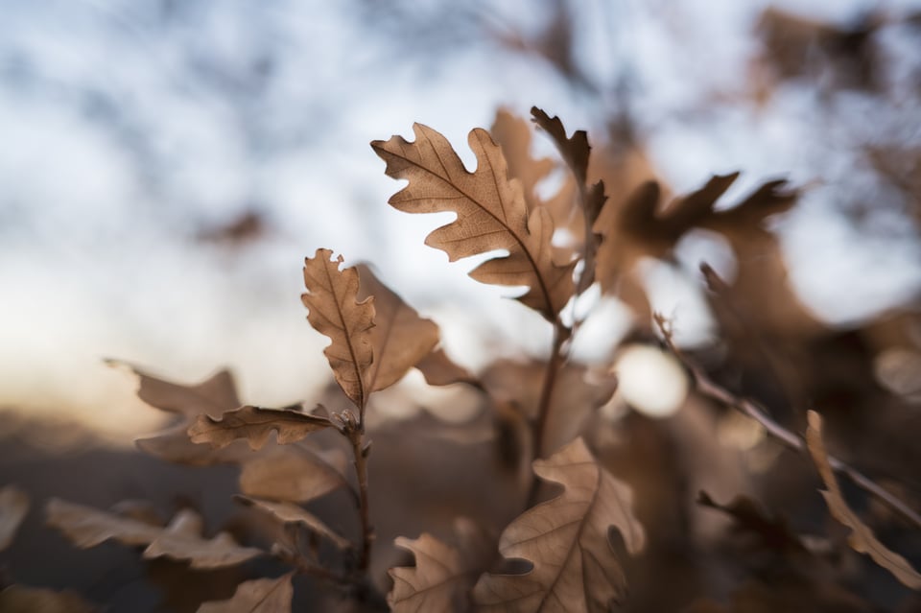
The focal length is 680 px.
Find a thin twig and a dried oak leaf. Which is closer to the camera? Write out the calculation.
Thin twig: at (547, 402), depth ≈ 23.9 cm
Dried oak leaf: at (148, 534), depth ≈ 21.6 cm
Depths: 21.6 < 23.9
Closer to the camera: dried oak leaf
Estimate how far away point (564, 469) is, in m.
0.207
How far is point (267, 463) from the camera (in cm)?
22.4
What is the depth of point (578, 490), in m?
0.207
